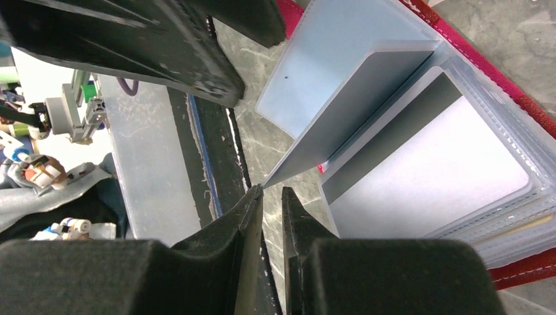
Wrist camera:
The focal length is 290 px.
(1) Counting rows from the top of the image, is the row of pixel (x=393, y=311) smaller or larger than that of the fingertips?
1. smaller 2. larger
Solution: 2. larger
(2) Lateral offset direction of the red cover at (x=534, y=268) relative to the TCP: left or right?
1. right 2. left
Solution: 1. right
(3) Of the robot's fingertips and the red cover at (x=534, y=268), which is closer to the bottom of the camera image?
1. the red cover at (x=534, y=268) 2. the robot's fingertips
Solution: 1. the red cover at (x=534, y=268)
